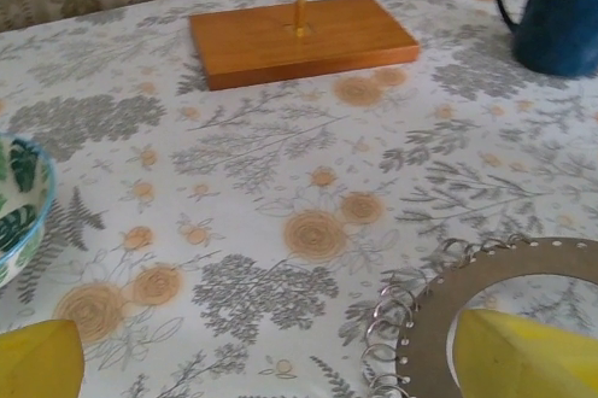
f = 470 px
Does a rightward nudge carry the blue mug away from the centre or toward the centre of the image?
away from the centre
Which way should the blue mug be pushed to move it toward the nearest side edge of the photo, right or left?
right
